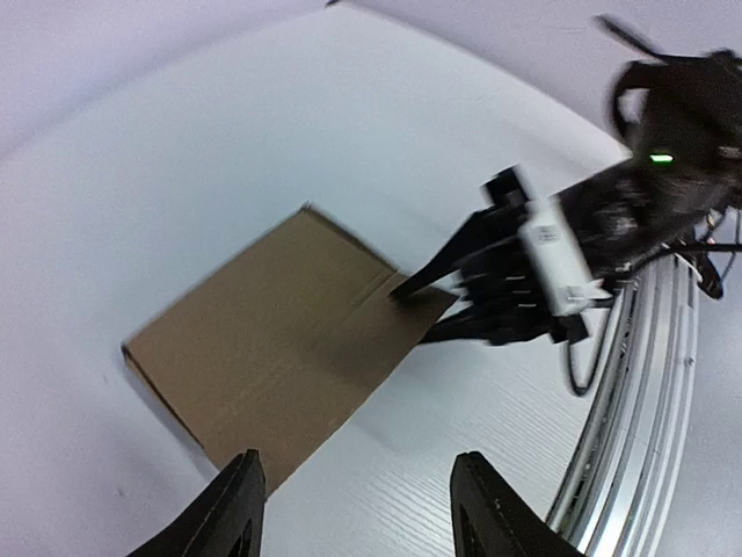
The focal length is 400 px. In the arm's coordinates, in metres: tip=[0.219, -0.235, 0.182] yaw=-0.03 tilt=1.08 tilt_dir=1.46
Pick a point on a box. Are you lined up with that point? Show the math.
Box: at (284, 342)
Where the gripper would land, going straight down: (323, 504)
Gap right in the picture ≈ -0.031 m
Gap up in the picture ≈ 0.097 m
Picture right, in the arm's axes = (cos(yaw), sin(yaw)) = (cos(-0.03), sin(-0.03)) = (1.000, -0.030)
Picture up, in the arm's axes = (-sin(yaw), cos(yaw)) = (0.030, 1.000)
Move = gap right · picture right + gap up · picture up = -0.031 · (1.000, -0.030) + 0.097 · (0.030, 1.000) = (-0.028, 0.098) m
New position = tip + move = (0.219, -0.235) + (-0.028, 0.098) = (0.191, -0.137) m
Length of the move = √((-0.028)² + 0.098²) = 0.102 m
Lined up (within 0.02 m)? 0.102 ≥ 0.02, so no
